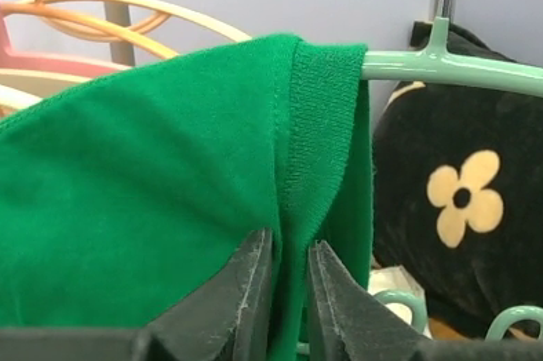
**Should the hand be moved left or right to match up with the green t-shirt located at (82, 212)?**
left

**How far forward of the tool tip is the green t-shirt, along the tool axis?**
1.4cm

